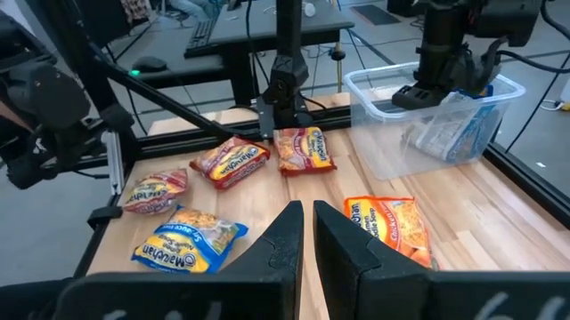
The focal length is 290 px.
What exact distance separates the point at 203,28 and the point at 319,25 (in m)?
0.561

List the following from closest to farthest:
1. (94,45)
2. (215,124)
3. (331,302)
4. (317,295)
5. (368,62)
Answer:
1. (331,302)
2. (317,295)
3. (94,45)
4. (215,124)
5. (368,62)

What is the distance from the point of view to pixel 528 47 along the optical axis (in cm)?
302.3

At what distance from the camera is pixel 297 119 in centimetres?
67.2

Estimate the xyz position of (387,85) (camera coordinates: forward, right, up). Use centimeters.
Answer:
(60.1, 22.0, 15.8)

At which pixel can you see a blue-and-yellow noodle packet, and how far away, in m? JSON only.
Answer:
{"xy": [450, 132], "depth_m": 0.506}

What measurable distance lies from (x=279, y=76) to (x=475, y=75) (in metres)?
0.338

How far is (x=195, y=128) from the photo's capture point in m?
0.714

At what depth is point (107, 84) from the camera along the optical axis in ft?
1.832

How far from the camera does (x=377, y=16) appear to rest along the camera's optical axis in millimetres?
4607

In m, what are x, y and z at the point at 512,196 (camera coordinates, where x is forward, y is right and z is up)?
(0.481, 0.386, -0.058)

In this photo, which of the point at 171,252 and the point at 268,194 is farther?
the point at 268,194

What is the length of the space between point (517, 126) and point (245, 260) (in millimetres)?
2580

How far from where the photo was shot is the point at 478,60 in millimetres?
421

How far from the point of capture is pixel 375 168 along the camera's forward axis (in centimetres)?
54.5

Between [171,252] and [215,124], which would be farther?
[215,124]

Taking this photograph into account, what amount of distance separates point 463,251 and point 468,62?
0.275m

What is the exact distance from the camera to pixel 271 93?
24.43 inches
